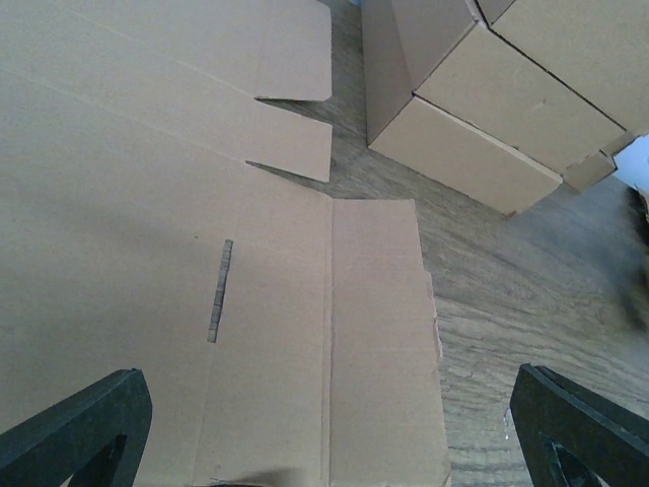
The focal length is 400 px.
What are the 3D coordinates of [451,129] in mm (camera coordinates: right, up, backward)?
(99, 94, -318)

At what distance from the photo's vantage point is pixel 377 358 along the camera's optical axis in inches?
8.51

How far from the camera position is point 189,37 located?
0.925ft

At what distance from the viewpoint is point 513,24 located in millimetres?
244

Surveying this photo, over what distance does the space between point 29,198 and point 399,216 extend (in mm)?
206

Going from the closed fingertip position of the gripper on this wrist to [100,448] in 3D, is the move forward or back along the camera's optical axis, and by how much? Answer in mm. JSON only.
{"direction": "back", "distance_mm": 18}

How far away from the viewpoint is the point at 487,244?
0.365 metres

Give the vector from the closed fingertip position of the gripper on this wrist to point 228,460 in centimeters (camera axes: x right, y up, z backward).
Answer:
(-4.4, -5.8, -7.6)

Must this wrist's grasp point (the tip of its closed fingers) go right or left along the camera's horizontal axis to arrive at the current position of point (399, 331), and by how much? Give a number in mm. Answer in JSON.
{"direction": "right", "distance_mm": 39}

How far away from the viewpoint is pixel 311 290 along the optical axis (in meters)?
0.235

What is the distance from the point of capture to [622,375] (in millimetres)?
378

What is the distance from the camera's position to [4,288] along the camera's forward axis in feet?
0.519

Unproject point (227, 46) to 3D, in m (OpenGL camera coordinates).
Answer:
(-0.077, 0.152, -0.299)

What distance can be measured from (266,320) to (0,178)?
13.9cm

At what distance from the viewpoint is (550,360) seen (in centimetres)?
32.9

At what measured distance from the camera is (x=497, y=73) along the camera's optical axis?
0.901ft

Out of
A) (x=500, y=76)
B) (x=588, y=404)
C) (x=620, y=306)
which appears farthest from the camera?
(x=620, y=306)

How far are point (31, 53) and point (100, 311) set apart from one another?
0.152 meters

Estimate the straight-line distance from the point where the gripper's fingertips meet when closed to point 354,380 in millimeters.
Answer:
122

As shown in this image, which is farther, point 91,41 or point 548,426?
point 91,41

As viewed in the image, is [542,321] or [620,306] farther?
[620,306]

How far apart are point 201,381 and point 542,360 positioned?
27.6cm

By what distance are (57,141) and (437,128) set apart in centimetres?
25.7

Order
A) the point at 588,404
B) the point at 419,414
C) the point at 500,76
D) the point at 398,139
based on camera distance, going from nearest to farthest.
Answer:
the point at 588,404 < the point at 419,414 < the point at 500,76 < the point at 398,139

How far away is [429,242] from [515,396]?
0.759 ft

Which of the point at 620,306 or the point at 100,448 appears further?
the point at 620,306

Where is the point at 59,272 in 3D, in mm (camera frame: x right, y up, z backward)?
(-117, -11, -171)
